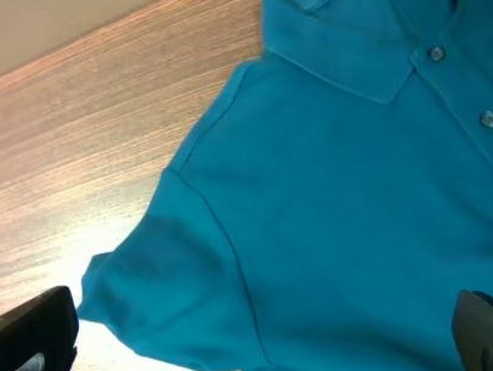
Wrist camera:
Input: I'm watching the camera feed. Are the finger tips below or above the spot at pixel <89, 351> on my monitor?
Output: Above
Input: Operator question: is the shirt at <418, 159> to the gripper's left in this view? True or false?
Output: False
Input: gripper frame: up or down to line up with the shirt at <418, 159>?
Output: Down
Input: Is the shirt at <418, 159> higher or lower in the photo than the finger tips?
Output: Higher
